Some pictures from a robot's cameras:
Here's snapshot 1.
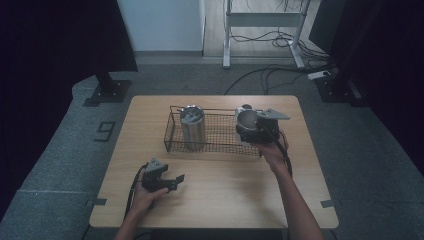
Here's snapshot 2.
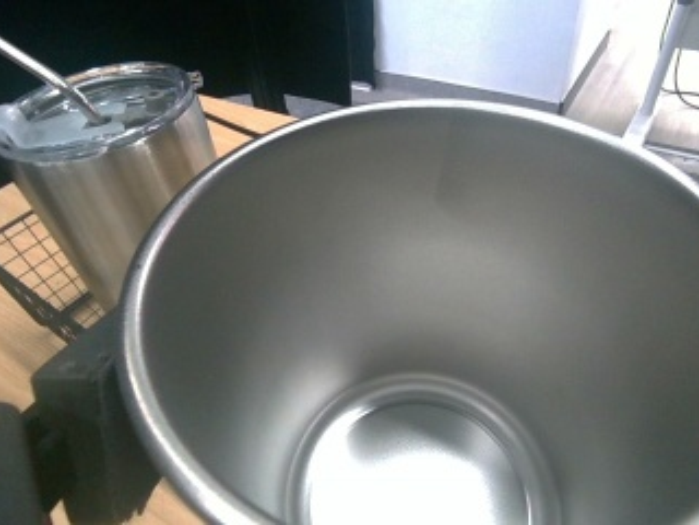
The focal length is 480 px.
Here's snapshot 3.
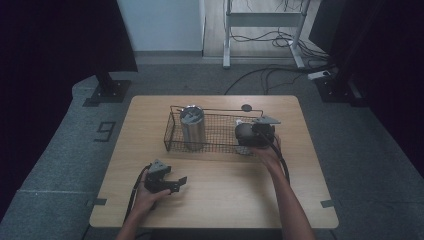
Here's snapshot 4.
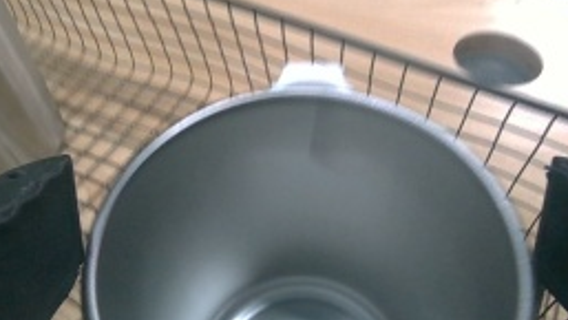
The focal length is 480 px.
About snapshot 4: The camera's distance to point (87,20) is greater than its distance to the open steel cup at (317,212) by 7.8 inches.
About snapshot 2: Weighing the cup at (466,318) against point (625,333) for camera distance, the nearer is point (625,333).
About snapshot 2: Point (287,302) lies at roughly 4.2 inches from the camera.
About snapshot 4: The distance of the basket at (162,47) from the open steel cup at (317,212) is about 8.5 inches.
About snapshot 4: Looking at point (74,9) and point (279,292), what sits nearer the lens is point (279,292).
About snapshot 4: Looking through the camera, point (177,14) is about 12.8 inches away.
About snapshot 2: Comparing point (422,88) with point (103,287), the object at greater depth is point (422,88).
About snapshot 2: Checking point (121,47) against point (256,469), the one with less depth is point (256,469).
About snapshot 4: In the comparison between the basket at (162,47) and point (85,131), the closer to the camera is point (85,131).
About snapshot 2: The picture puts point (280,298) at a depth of 4.1 inches.
